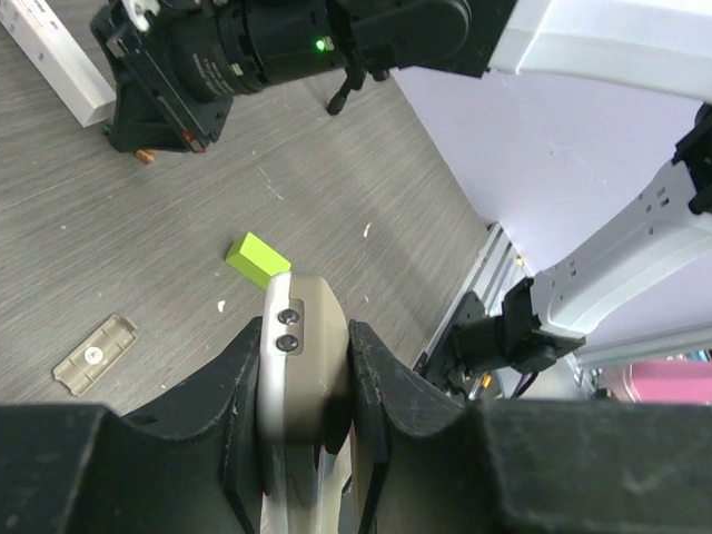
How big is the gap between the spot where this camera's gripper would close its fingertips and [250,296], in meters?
0.28

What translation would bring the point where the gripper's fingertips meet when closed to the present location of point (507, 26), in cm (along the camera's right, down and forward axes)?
(9.1, -13.8, 9.6)

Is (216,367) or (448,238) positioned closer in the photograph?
(216,367)

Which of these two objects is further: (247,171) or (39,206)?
(247,171)

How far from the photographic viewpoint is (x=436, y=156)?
777 mm

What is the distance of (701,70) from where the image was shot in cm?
26.6

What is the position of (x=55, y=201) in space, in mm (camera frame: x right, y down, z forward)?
(-211, -46, 318)

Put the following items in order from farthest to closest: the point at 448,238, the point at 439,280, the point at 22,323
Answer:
the point at 448,238 > the point at 439,280 > the point at 22,323

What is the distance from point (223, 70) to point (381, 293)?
32.7cm

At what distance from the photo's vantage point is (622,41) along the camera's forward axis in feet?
0.84

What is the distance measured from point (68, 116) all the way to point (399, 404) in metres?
0.37

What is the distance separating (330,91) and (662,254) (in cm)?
41.4

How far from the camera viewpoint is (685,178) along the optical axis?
0.36 m

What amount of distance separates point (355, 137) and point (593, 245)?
314 mm

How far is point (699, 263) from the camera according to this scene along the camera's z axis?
748mm

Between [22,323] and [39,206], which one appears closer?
[22,323]

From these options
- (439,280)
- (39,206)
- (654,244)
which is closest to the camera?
(39,206)

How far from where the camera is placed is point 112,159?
361mm

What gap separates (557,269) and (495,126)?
1.165 ft

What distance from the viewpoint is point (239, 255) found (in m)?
0.40

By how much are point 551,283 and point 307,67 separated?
0.34m

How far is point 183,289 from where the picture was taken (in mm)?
369

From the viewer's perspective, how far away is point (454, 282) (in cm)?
68.2

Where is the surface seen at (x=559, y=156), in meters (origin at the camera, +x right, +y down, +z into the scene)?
(0.305, -0.167, 0.751)

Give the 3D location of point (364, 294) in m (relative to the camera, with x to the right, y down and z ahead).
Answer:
(0.008, 0.030, 0.528)

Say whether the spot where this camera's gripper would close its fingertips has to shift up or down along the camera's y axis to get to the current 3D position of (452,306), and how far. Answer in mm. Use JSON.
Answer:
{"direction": "down", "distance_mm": 34}

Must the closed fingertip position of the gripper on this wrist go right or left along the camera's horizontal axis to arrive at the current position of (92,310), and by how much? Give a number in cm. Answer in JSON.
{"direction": "left", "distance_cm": 16.3}
